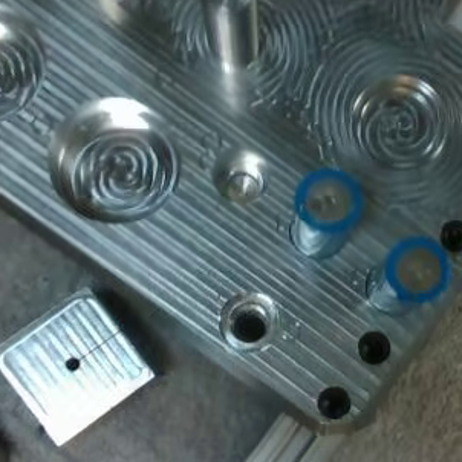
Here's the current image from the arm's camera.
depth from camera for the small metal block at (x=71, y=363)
About 31.6 cm.

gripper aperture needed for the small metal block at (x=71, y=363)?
About 3.9 cm.

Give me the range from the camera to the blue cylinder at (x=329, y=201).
About 25.5 cm.

